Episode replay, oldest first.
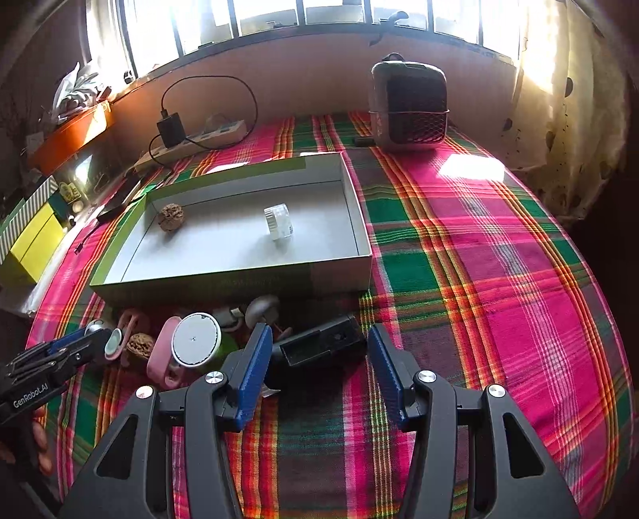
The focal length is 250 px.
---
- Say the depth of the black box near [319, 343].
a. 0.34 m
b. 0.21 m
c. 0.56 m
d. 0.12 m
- d.
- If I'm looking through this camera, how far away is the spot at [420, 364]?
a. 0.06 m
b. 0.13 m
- b.
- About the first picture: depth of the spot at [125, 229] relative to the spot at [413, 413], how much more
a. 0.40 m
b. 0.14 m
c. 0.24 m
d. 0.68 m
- b.
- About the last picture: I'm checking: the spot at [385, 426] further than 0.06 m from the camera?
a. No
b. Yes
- b.
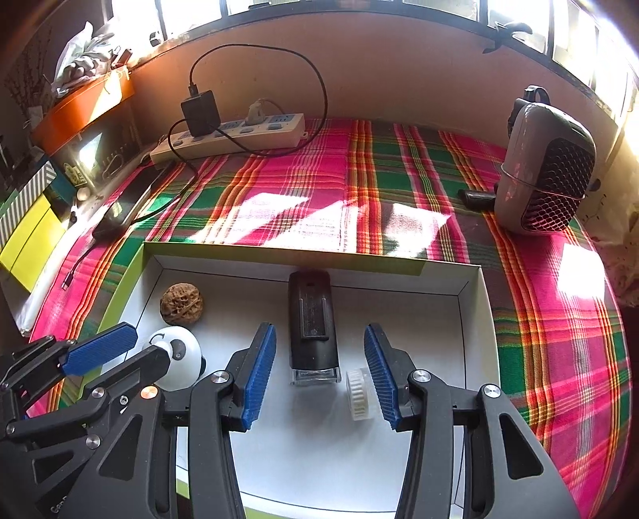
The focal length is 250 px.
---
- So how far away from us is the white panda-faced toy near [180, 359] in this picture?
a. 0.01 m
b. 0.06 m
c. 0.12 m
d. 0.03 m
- c.
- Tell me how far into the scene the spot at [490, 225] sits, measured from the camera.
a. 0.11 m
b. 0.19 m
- b.
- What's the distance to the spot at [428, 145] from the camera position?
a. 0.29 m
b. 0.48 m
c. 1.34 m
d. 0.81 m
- a.
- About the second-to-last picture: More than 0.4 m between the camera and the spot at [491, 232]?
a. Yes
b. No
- b.
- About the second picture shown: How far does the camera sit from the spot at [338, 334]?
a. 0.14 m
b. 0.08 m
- a.
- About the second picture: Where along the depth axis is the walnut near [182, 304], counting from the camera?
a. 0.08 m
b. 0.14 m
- b.
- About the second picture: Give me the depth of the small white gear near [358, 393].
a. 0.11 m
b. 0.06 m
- a.
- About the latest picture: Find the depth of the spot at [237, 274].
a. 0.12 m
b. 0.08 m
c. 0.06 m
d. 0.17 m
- d.
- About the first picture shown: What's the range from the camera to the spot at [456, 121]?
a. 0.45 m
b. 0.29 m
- a.
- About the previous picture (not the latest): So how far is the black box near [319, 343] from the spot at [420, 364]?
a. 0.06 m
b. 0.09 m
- a.
